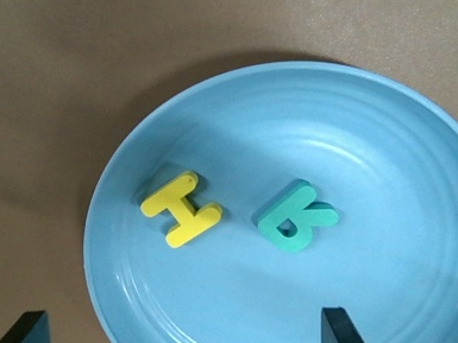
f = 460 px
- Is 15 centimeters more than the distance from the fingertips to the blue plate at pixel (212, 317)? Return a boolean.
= True
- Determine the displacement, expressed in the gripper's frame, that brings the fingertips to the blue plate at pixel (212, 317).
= Right 0.9 centimeters, down 4.2 centimeters, forward 8.0 centimeters
